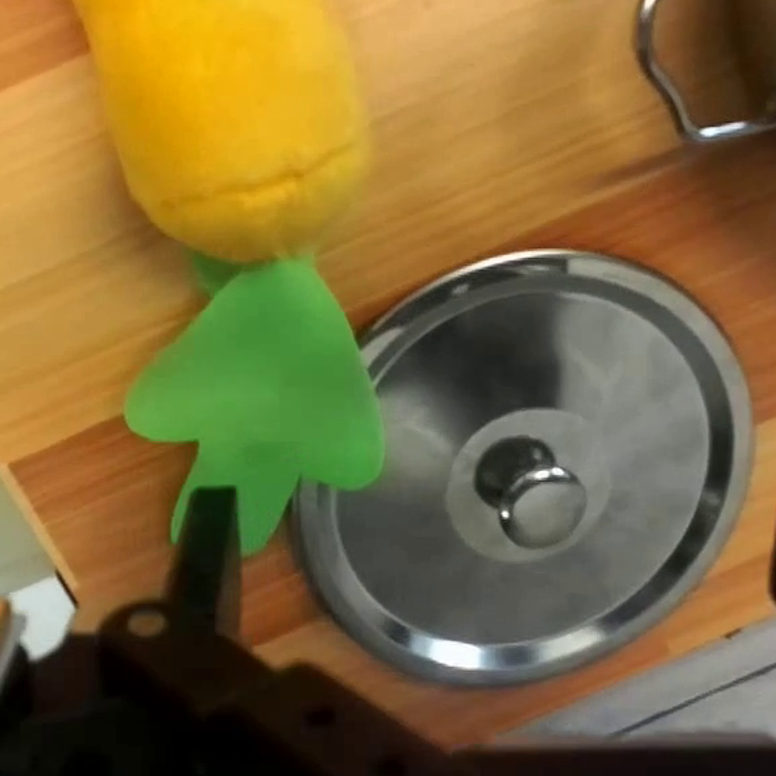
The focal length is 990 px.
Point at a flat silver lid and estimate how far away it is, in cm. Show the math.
Pixel: (628, 463)
Opposite edges: (441, 681), (622, 260)
Size in the image = √((622 - 441)² + (681 - 260)²) = 458 px
True size ≈ 9.7 cm
Distance = focal length × true size / size in the image = 990 × 9.7 / 458 = 21.0 cm
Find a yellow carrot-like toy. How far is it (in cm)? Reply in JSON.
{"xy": [231, 72], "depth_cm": 13.7}
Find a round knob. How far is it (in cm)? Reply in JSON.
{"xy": [543, 505], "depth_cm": 20.0}
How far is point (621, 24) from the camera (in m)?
0.184
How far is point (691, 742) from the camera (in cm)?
9.8
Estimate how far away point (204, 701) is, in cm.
9.4
